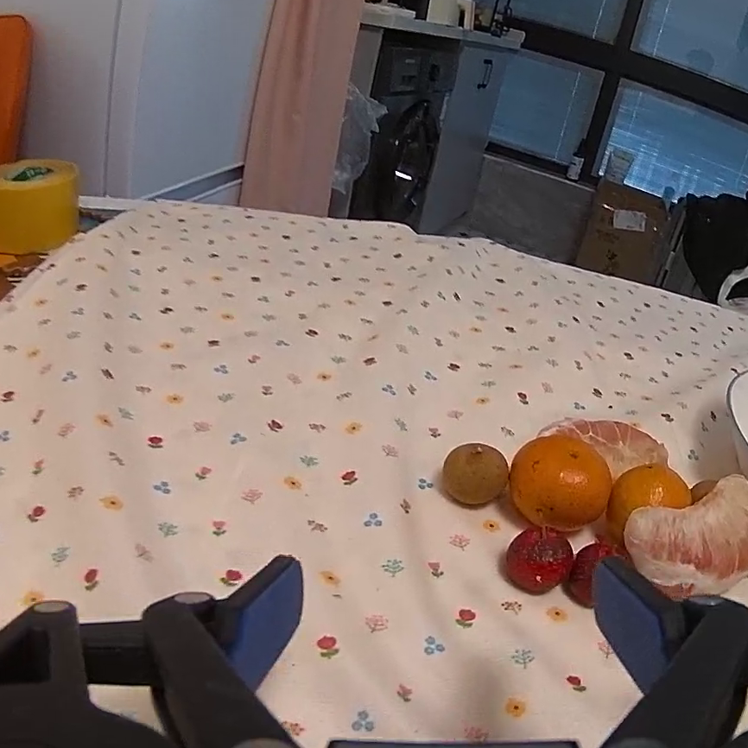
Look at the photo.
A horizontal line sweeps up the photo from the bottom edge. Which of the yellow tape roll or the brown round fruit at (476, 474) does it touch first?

The brown round fruit.

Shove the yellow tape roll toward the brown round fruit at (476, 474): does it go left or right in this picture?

Right.

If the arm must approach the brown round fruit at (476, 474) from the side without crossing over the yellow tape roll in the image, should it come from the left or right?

Right.

